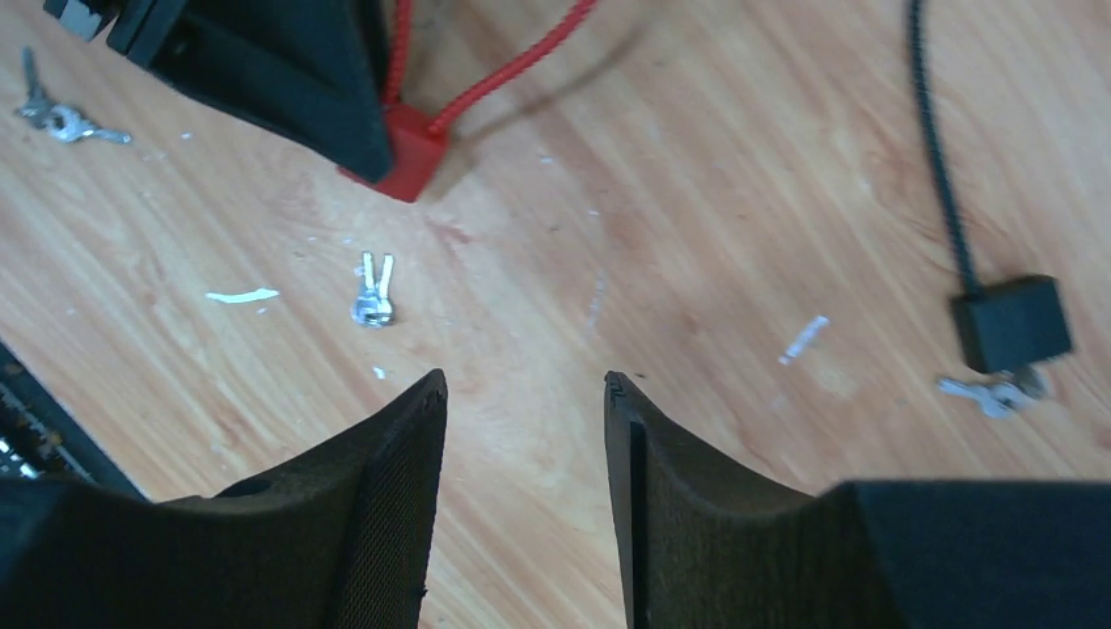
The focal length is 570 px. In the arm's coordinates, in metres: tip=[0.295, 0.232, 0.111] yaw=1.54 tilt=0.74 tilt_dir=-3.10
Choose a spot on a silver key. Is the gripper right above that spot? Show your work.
Silver key: at (372, 311)
Where the gripper would land: (552, 325)
Gap right in the image: about -0.080 m
Gap up in the image: about 0.006 m
Image right, in the arm's axes = (cos(yaw), sin(yaw)) = (cos(1.54), sin(1.54)) = (0.031, 1.000)
Image up, in the arm's axes = (-sin(yaw), cos(yaw)) = (-1.000, 0.031)
Move = gap right * image right + gap up * image up = -0.080 * (0.031, 1.000) + 0.006 * (-1.000, 0.031) = (-0.008, -0.080) m
New position = tip + move = (0.295, 0.232) + (-0.008, -0.080) = (0.287, 0.152) m
Distance to move = sqrt((-0.008)^2 + (-0.080)^2) = 0.080 m
Lined up (within 0.02 m)? 0.080 >= 0.02, so no
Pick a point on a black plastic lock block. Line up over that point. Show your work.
Black plastic lock block: at (1012, 326)
Where the gripper would land: (552, 325)
Gap right in the image: about 0.179 m
Gap up in the image: about 0.006 m
Image right, in the arm's axes = (cos(yaw), sin(yaw)) = (cos(1.54), sin(1.54)) = (0.031, 1.000)
Image up, in the arm's axes = (-sin(yaw), cos(yaw)) = (-1.000, 0.031)
Move = gap right * image right + gap up * image up = 0.179 * (0.031, 1.000) + 0.006 * (-1.000, 0.031) = (0.000, 0.179) m
New position = tip + move = (0.295, 0.232) + (0.000, 0.179) = (0.295, 0.411) m
Distance to move = sqrt(0.000^2 + 0.179^2) = 0.179 m
Already lined up (within 0.02 m)? 0.179 >= 0.02, so no
